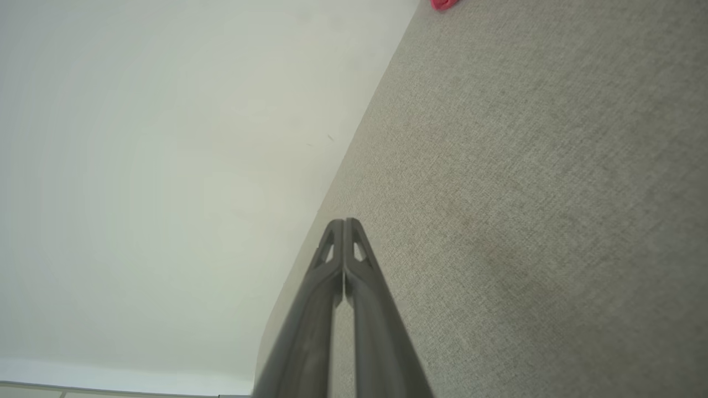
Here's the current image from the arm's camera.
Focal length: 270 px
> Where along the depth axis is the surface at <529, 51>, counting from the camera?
16.9 centimetres.
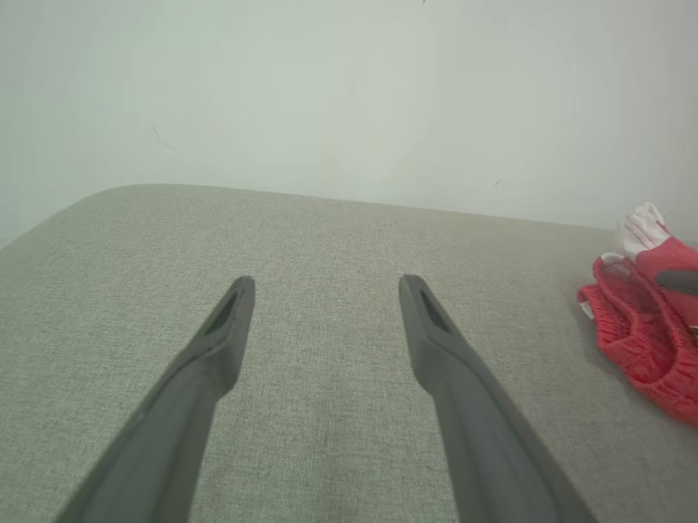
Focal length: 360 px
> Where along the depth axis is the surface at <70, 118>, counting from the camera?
55.2 centimetres.
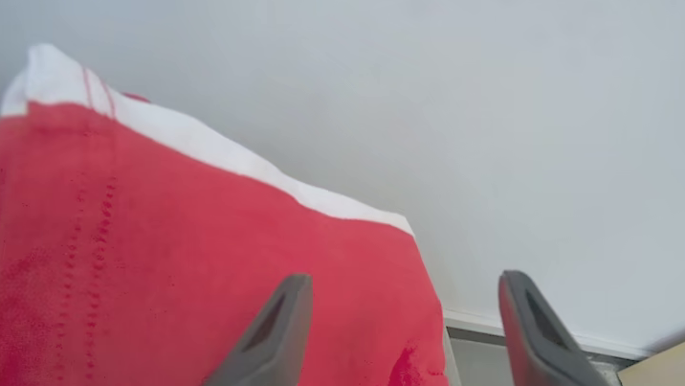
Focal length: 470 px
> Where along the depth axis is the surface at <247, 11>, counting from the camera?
34.6 centimetres.
